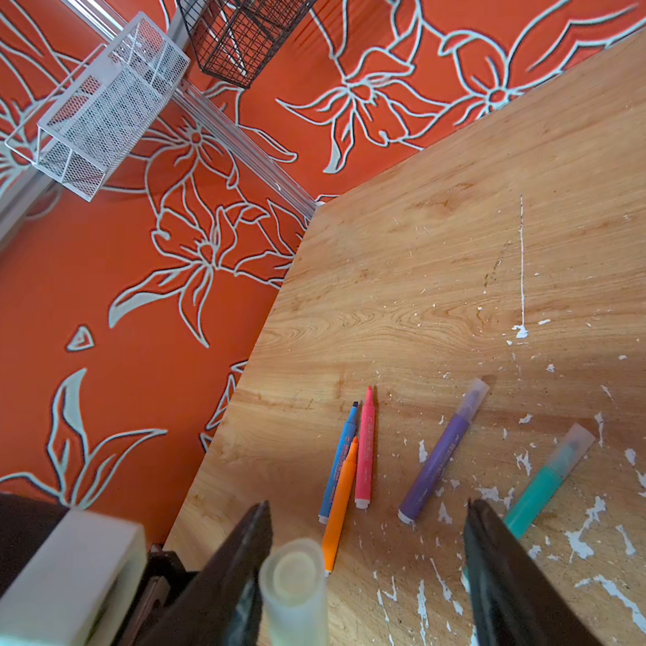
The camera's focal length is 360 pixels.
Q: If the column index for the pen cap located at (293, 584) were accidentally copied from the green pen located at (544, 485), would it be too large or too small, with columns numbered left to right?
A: Too large
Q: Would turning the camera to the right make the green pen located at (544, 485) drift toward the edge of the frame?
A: No
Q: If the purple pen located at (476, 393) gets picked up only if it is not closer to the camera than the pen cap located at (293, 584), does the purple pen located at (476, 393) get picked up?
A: Yes
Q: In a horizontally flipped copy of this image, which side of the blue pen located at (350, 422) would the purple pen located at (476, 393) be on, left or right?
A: Left
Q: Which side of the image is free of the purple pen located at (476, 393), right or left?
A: Left
